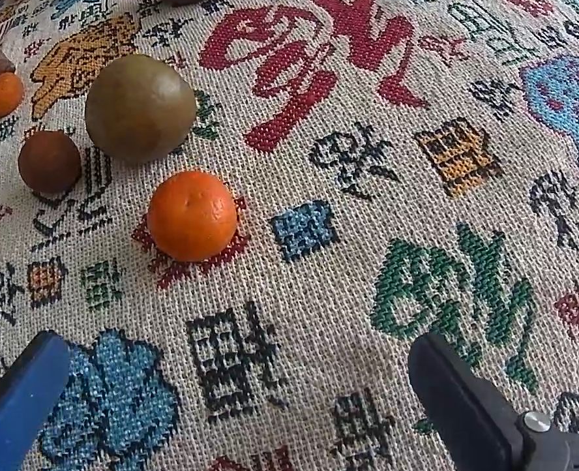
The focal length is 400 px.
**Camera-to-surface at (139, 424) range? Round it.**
0.13 m

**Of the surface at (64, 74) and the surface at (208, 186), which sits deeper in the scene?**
The surface at (64, 74)

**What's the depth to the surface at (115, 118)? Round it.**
0.15 m

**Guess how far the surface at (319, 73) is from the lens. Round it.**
0.19 m

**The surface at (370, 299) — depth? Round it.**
0.14 m

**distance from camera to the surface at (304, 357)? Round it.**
0.13 m

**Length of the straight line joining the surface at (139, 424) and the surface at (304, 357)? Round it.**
0.06 m

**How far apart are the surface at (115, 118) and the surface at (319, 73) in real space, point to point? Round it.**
0.10 m

